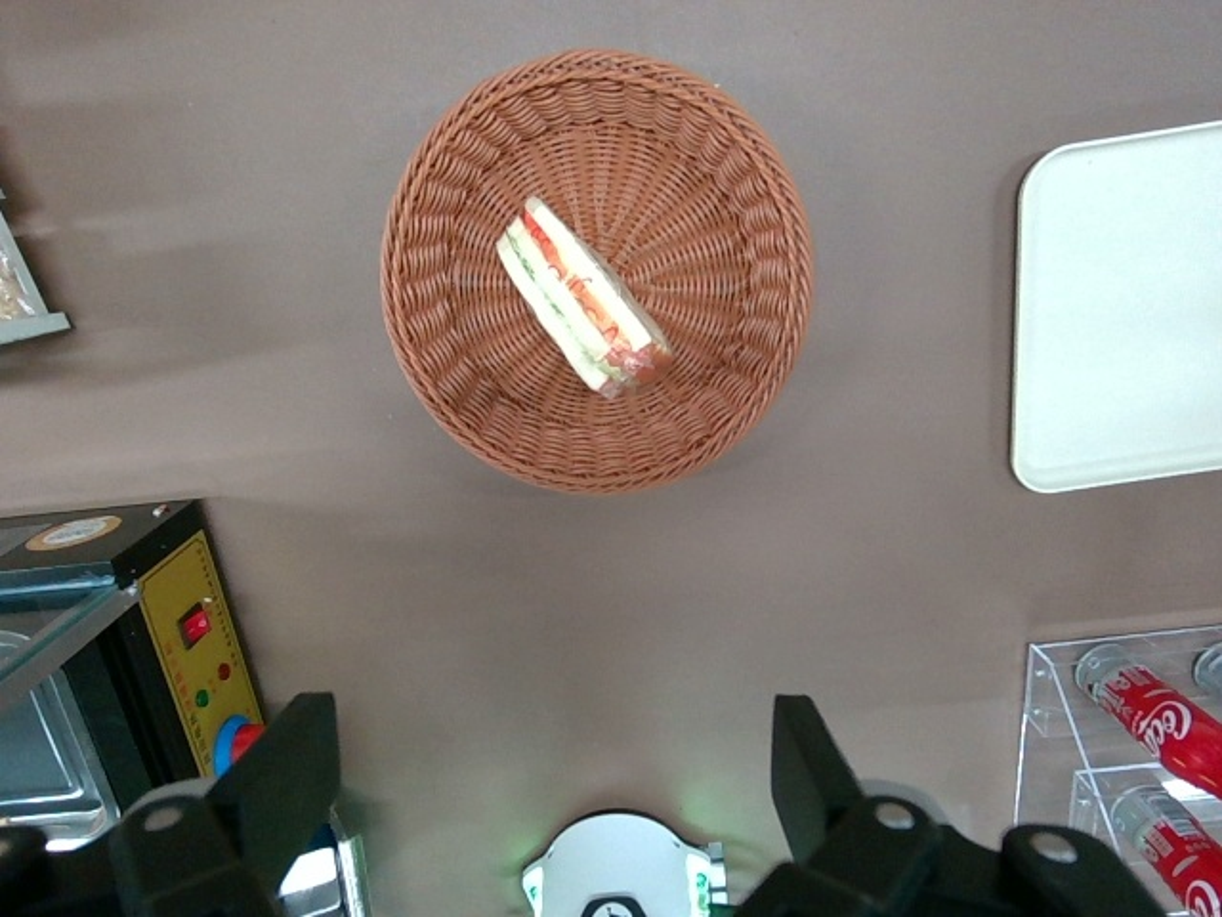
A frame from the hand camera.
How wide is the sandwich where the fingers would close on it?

around 2 inches

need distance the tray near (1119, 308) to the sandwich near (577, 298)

around 17 inches

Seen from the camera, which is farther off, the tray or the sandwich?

the tray

